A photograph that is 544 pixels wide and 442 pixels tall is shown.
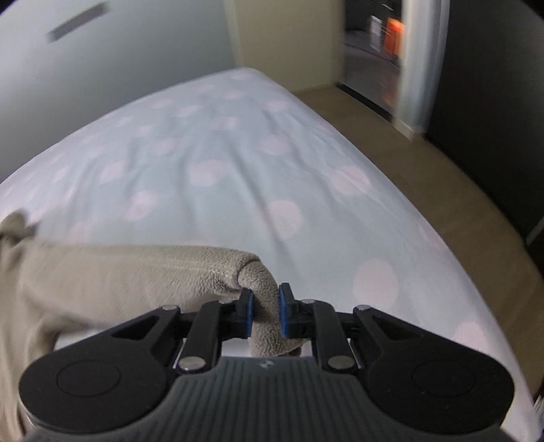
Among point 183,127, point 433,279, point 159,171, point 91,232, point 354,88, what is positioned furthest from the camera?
point 354,88

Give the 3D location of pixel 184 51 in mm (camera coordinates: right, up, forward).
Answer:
(-515, 1050, 1158)

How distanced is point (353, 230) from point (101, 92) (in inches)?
63.78

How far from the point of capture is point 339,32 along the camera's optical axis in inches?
50.99

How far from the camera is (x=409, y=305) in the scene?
281 millimetres

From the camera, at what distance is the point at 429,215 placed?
965 mm

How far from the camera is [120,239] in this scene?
0.38m

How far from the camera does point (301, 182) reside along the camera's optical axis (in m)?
0.42

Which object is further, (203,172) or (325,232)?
(203,172)

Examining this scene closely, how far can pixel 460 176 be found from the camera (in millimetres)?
1094

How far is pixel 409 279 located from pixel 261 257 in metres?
0.20

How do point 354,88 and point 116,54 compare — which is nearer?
point 116,54

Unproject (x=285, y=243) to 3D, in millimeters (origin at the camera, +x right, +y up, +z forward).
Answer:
(18, -18, 351)

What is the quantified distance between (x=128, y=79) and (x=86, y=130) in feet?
2.33

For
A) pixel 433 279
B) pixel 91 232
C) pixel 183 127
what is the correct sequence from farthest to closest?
1. pixel 183 127
2. pixel 91 232
3. pixel 433 279

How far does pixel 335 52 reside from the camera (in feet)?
4.63

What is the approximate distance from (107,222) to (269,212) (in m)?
0.30

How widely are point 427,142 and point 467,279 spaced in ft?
4.40

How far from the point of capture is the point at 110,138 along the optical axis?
615 millimetres

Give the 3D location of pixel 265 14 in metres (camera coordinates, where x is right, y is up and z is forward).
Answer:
(-0.043, 1.249, 1.077)

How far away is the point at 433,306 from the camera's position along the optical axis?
275 millimetres

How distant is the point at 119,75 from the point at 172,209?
4.409 feet
